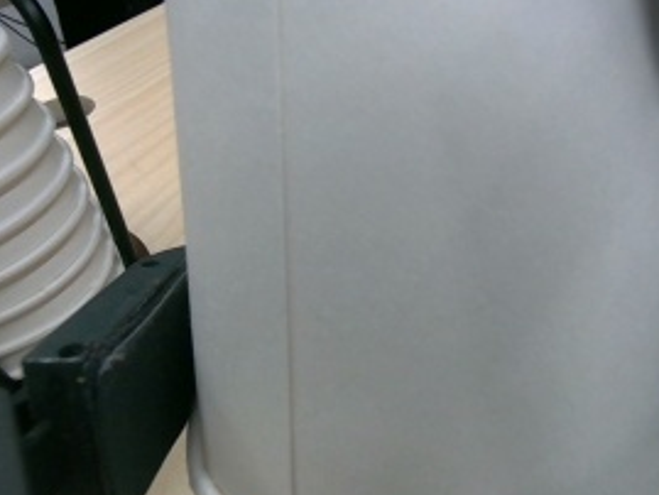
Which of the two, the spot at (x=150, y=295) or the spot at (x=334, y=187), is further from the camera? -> The spot at (x=150, y=295).
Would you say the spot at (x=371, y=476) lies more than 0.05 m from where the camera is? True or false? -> True.
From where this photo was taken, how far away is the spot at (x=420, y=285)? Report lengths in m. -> Around 0.057 m.
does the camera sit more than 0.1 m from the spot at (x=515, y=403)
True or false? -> False.
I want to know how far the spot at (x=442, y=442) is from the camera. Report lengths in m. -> Around 0.061 m.
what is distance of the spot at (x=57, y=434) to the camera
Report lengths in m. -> Around 0.067 m.
